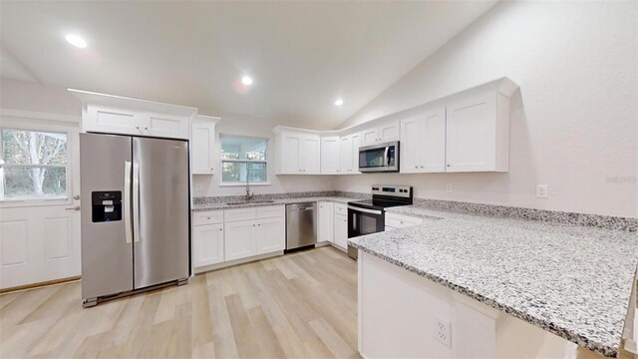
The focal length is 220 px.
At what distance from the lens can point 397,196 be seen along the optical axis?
136 inches

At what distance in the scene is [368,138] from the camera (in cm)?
364

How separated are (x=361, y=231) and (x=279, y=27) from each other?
2772 millimetres

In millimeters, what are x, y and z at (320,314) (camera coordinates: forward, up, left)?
(2146, -1301, -14)

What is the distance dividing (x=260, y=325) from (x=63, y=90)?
363cm

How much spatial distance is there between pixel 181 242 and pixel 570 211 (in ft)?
13.0

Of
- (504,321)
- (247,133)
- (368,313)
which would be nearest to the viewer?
(504,321)

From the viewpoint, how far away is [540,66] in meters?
2.05

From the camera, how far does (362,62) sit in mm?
2984

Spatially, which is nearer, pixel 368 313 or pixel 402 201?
pixel 368 313

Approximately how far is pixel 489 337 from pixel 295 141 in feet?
12.2

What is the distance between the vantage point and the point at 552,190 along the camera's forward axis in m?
2.00

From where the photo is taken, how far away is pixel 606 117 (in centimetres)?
173

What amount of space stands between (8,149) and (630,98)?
594cm

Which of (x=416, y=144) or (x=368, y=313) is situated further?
(x=416, y=144)

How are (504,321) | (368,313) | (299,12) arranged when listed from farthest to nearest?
(299,12)
(368,313)
(504,321)

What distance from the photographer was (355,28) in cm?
245

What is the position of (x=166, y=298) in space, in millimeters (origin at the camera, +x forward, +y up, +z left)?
(2434, -1301, 1660)

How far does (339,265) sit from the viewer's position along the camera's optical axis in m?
3.26

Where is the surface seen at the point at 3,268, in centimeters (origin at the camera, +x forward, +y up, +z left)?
(252, -101, 357)

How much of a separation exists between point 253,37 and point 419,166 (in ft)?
7.99

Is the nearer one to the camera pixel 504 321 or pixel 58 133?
pixel 504 321

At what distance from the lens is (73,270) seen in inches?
111
